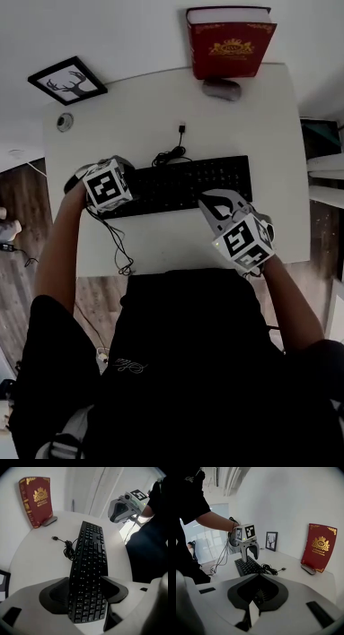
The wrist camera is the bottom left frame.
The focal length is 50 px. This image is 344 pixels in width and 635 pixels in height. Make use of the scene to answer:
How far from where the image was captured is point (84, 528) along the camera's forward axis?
22.9cm

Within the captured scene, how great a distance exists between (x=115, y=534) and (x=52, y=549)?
391 mm

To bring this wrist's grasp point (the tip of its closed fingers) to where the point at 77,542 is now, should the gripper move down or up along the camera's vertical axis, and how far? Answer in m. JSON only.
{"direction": "up", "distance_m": 0.088}

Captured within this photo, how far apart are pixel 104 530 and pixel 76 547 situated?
233mm

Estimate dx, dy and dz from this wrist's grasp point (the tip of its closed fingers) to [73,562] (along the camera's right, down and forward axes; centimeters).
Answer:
(-3.6, -2.0, 3.4)

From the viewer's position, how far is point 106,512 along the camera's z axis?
67.8cm

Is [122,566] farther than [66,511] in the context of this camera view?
No

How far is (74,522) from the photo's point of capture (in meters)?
0.273

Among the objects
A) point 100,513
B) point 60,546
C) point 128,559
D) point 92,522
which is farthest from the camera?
point 100,513

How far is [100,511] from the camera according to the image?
0.584 metres

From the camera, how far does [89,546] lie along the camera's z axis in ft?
0.597

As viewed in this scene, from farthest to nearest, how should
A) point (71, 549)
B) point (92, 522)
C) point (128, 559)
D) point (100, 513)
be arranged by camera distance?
point (100, 513) > point (92, 522) > point (128, 559) > point (71, 549)

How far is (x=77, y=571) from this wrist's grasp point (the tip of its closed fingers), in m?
0.033

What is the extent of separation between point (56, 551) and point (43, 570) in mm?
83

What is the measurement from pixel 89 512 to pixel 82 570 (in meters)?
0.801

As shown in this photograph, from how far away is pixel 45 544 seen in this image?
174mm

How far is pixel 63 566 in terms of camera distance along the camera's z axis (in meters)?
0.153

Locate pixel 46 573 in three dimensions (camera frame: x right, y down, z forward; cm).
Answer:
(-12.2, 7.1, 12.9)

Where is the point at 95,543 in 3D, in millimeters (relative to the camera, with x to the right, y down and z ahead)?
(45, -31, 194)

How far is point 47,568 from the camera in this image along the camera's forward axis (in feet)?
0.450

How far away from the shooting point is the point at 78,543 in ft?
0.594

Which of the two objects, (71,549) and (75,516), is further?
(75,516)

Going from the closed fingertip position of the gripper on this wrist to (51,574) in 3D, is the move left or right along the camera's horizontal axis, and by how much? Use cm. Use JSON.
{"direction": "left", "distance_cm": 11.0}

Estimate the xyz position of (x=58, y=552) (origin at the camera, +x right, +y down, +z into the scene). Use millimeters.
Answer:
(-94, 5, 171)

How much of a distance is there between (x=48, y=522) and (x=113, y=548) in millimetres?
382

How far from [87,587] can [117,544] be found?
10.86 inches

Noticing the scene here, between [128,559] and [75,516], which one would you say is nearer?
[128,559]
